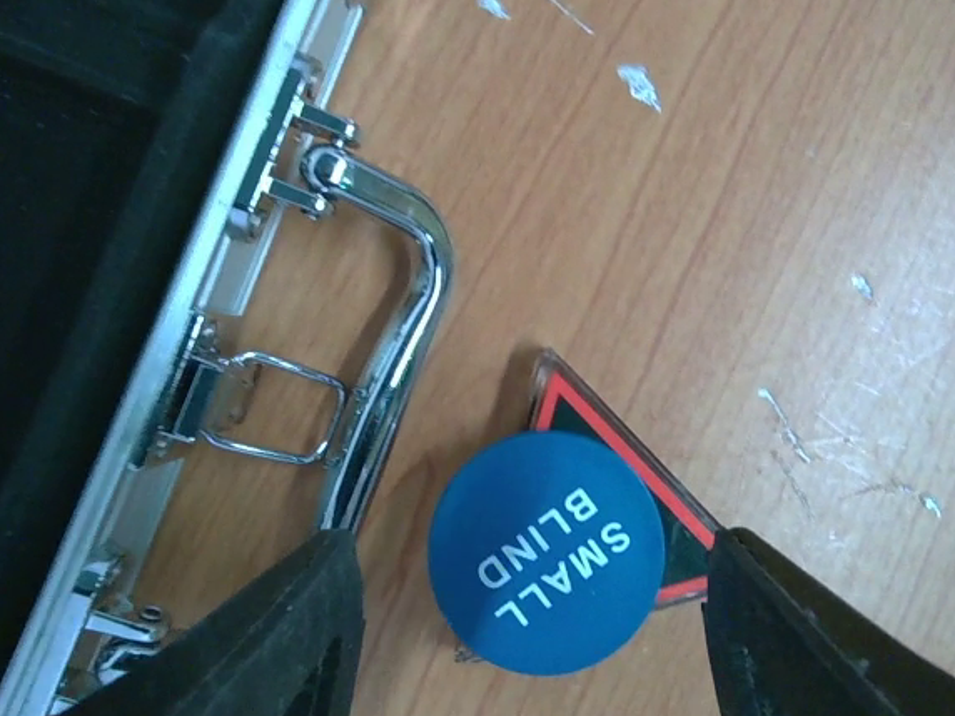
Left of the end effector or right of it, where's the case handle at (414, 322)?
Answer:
Left
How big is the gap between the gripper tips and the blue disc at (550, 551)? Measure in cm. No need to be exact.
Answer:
4 centimetres
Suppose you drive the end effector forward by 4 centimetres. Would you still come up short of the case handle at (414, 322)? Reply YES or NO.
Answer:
YES
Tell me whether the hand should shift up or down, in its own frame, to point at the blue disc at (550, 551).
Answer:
Down
